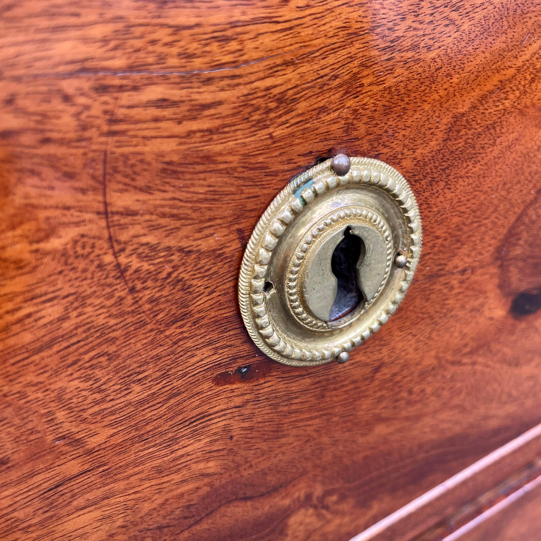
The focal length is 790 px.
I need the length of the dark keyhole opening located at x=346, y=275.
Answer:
1.8 centimetres.
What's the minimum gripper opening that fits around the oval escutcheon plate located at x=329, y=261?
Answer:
4.2 centimetres.
